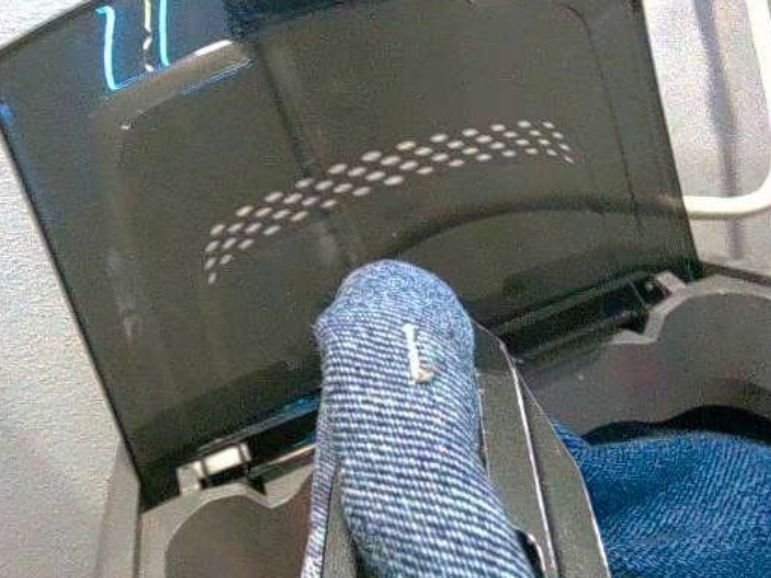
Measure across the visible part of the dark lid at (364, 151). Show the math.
Actual size ≈ 42.2 cm
Edge pixels: (61, 273), (646, 38)
Size in pixels = √((646 - 61)² + (273 - 38)²) = 630 px
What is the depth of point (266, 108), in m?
0.366
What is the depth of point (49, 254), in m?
0.344
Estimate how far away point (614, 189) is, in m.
0.450
